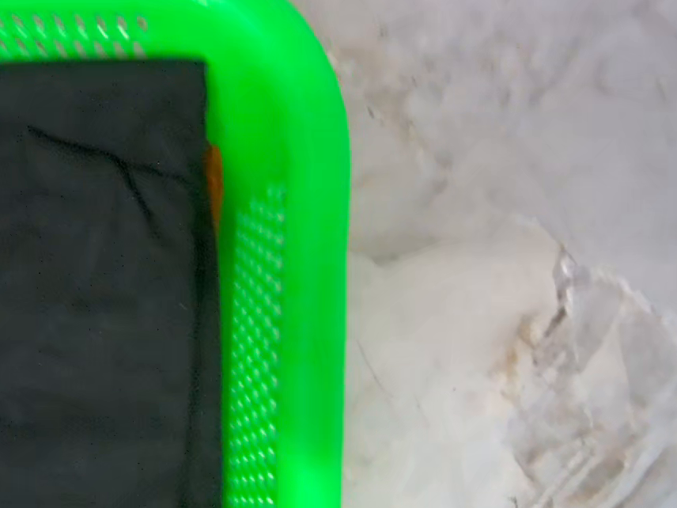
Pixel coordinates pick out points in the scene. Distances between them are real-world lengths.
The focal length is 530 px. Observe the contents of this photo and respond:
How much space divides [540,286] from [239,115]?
0.163 meters

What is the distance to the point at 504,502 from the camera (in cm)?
26.5

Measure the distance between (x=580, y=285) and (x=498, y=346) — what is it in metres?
0.047

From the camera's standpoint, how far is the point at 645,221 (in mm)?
295

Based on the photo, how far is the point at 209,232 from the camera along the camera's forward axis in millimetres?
211

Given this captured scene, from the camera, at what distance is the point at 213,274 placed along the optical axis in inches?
8.44

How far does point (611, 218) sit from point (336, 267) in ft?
0.583

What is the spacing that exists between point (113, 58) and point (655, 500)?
296mm

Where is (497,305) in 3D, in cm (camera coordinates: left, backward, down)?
(-7.0, -27.5, 2.3)

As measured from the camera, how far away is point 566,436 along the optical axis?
0.275 meters

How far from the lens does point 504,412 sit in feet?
0.886

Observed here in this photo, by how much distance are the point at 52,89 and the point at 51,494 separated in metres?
0.154

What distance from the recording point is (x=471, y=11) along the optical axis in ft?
0.952

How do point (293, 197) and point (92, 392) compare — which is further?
point (92, 392)

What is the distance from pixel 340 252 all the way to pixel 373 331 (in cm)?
10.1

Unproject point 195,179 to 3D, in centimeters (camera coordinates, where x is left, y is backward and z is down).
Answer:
(5.6, -20.0, -2.7)

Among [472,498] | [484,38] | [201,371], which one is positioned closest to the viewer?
[201,371]

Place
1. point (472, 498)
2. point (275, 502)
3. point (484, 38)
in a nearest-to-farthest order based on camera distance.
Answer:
point (275, 502) < point (472, 498) < point (484, 38)

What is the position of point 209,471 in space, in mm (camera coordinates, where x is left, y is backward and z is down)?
(54, -213, 85)

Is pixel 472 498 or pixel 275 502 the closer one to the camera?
pixel 275 502

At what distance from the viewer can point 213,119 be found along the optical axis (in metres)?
0.217

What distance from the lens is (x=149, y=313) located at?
0.201 meters
